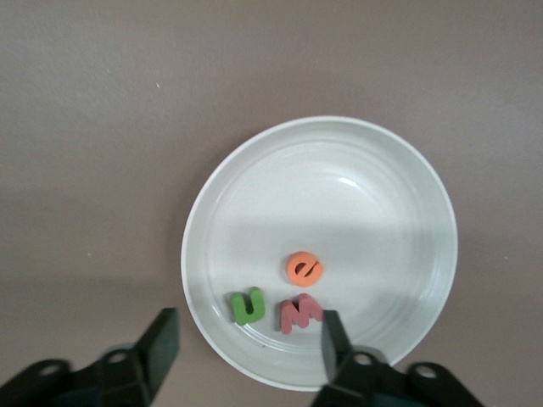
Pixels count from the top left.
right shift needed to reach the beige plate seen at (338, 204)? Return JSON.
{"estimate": true}
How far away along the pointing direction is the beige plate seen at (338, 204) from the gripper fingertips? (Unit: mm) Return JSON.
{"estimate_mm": 87}
